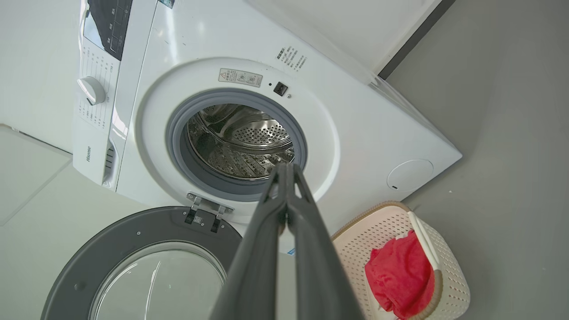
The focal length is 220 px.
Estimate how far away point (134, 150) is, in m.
0.532
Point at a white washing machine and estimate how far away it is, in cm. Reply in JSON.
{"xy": [216, 100], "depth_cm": 46.2}
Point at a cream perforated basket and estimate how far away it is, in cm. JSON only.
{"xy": [390, 219], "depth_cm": 55.1}
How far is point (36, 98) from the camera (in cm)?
108.5
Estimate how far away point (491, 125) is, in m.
0.524
